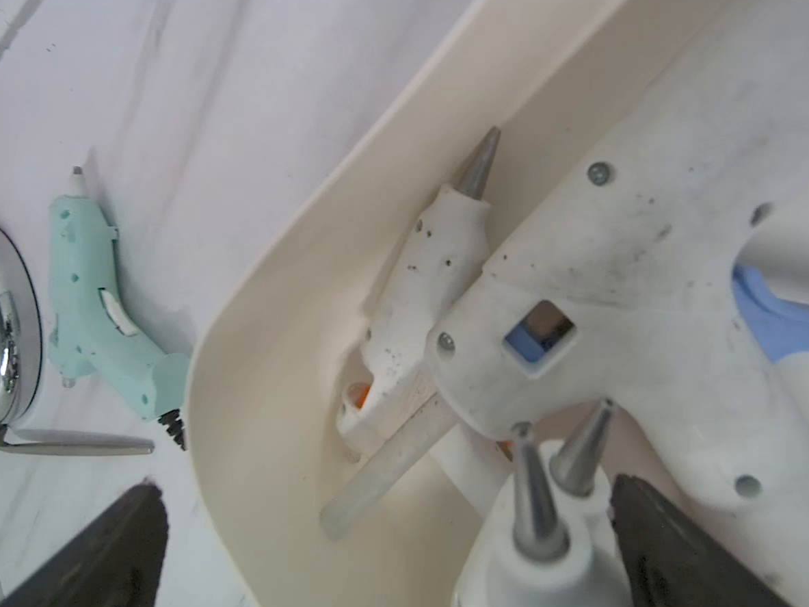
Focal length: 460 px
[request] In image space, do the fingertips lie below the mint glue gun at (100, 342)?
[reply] Yes.
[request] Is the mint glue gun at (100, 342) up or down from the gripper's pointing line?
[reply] Go down.
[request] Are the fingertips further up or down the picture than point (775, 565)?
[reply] The fingertips are further up in the picture.
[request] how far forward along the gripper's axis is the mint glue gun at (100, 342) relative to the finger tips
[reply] The mint glue gun at (100, 342): 13.7 centimeters.
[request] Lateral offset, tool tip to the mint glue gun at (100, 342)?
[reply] About 14.8 centimeters left, I think.
